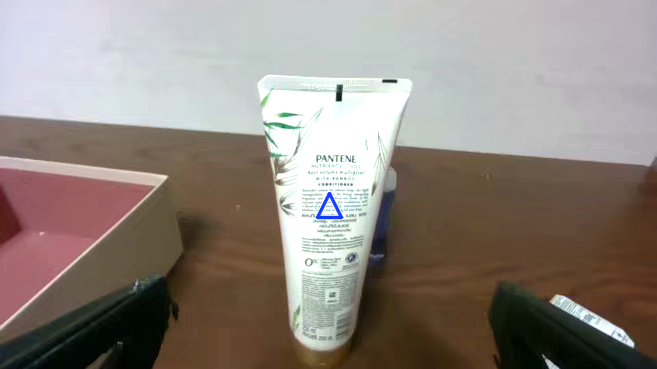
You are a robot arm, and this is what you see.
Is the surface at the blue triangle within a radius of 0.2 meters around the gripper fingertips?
yes

